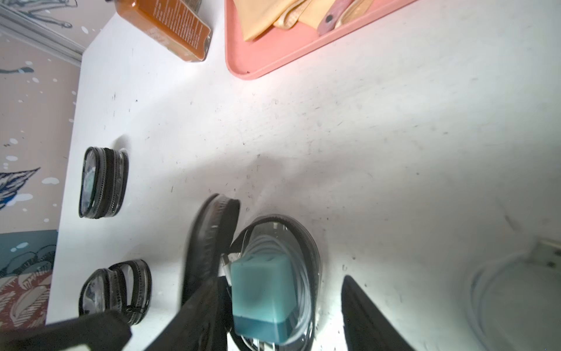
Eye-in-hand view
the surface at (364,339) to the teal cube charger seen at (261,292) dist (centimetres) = 7.1
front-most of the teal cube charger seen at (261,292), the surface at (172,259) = teal cube charger seen at (261,292)
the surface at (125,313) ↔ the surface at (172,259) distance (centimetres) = 7.4
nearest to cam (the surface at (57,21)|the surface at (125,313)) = surface at (125,313)
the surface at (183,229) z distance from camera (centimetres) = 22.9
